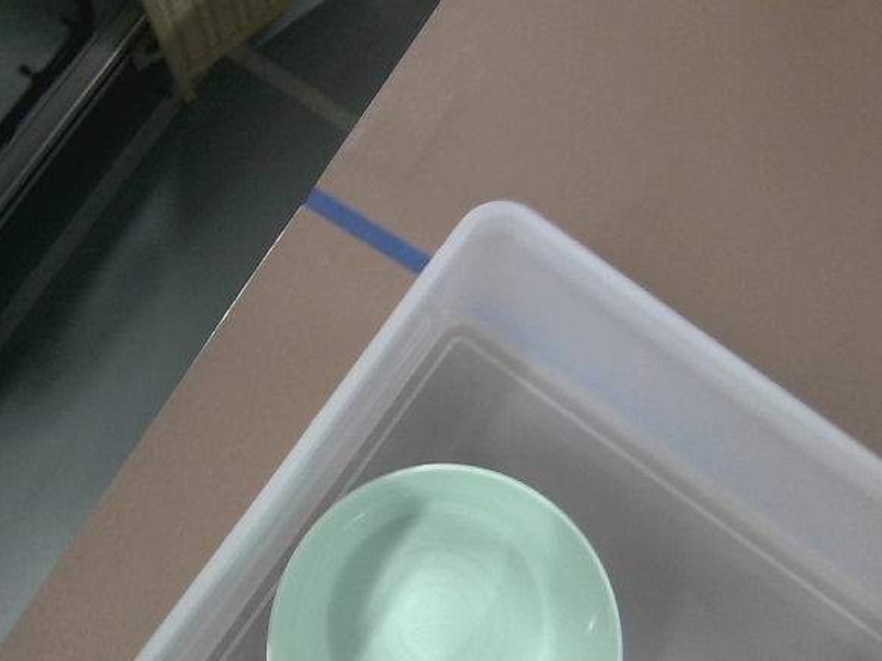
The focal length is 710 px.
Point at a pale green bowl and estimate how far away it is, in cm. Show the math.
Position in the image: (442, 608)
Edge pixels: (274, 597), (614, 597)
Size in the image = 614 - 274 = 340 px
Actual size ~ 12.8 cm
Distance = focal length * actual size / size in the image = 710 * 12.8 / 340 = 26.7 cm
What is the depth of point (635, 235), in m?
0.336
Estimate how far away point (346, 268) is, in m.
0.327
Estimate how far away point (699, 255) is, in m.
0.336
